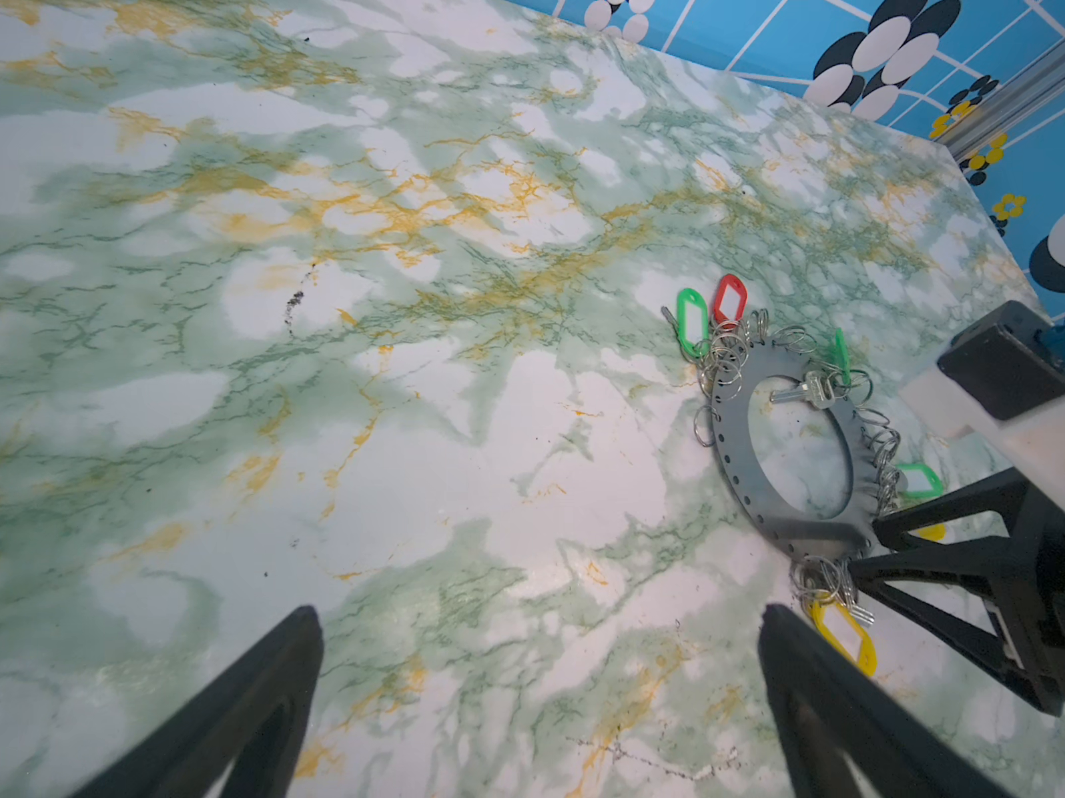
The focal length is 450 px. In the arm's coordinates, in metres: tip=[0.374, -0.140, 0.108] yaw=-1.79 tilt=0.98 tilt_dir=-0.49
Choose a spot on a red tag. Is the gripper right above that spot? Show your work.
Red tag: pixel (731, 295)
Spot straight below the gripper: (440, 622)
Gap right in the image ≈ 0.182 m
Gap up in the image ≈ 0.185 m
Image right, in the arm's axes = (cos(yaw), sin(yaw)) = (cos(-1.79), sin(-1.79)) = (-0.217, -0.976)
Image up, in the arm's axes = (-sin(yaw), cos(yaw)) = (0.976, -0.217)
Move = gap right × image right + gap up × image up = 0.182 × (-0.217, -0.976) + 0.185 × (0.976, -0.217) = (0.141, -0.218) m
Target = tip + move = (0.374, -0.140) + (0.141, -0.218) = (0.515, -0.358) m
Length of the move = √(0.141² + (-0.218)²) = 0.260 m
Lined up (within 0.02 m)? 0.260 ≥ 0.02, so no
